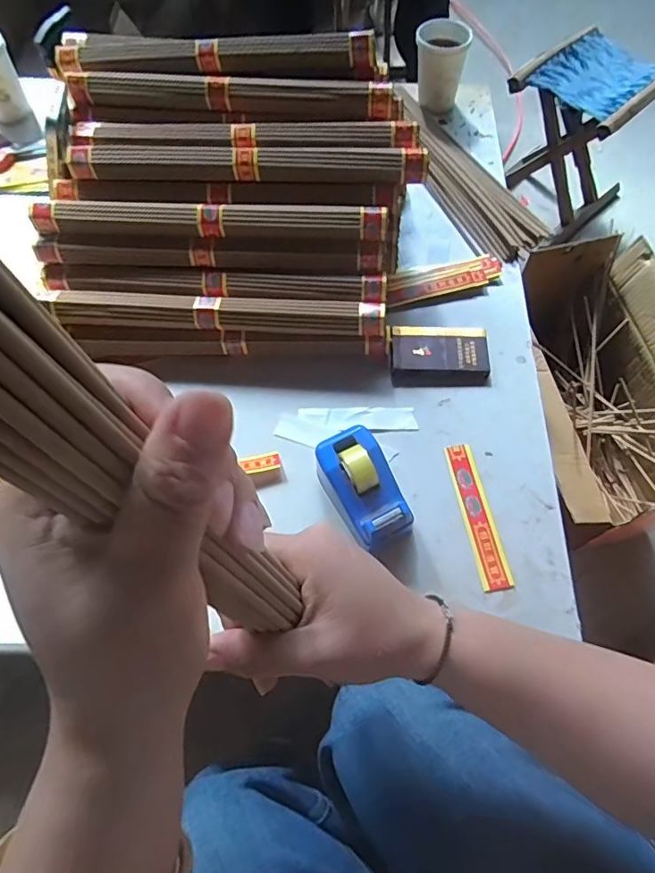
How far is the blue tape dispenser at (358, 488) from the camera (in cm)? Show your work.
Edge pixels: (336, 434), (390, 542)
Actual size ~ 10.7 cm
Apparent size = sqrt((390 - 336)**2 + (542 - 434)**2) = 121 px
Focal length ~ 500 px
Depth = focal length * actual size / apparent size = 500 * 10.7 / 121 = 44.2 cm
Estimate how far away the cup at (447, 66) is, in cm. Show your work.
Edge pixels: (449, 17), (423, 108)
Actual size ~ 13.1 cm
Apparent size = sqrt((449 - 423)**2 + (108 - 17)**2) = 95 px
Depth = focal length * actual size / apparent size = 500 * 13.1 / 95 = 68.9 cm
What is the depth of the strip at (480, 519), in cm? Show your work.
Edge pixels: (456, 444), (500, 592)
Actual size ~ 14.1 cm
Apparent size = sqrt((500 - 456)**2 + (592 - 444)**2) = 154 px
Depth = focal length * actual size / apparent size = 500 * 14.1 / 154 = 45.8 cm
